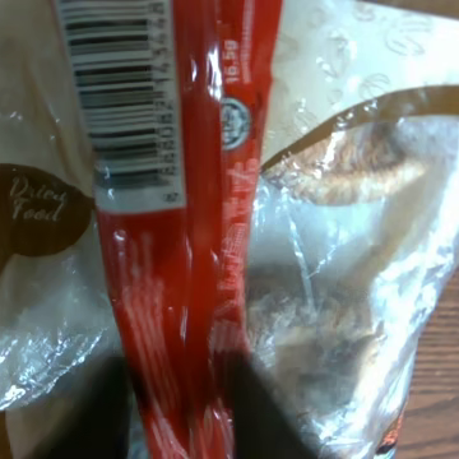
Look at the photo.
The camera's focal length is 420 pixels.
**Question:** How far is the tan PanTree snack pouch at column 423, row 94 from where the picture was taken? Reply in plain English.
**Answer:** Depth: 97mm.

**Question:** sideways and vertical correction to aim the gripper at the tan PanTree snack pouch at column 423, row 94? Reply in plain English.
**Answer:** Move 60mm to the right and 58mm up.

